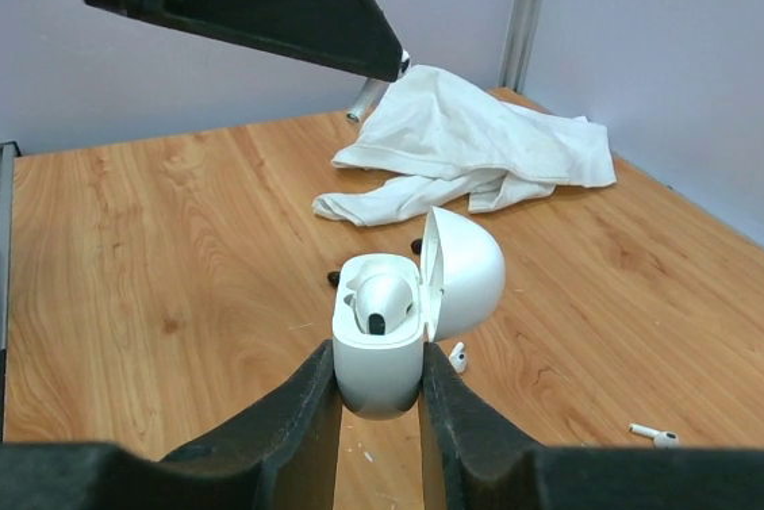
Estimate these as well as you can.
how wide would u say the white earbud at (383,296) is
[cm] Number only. 1.3
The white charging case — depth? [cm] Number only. 10.9
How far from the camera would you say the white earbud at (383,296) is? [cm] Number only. 11.6
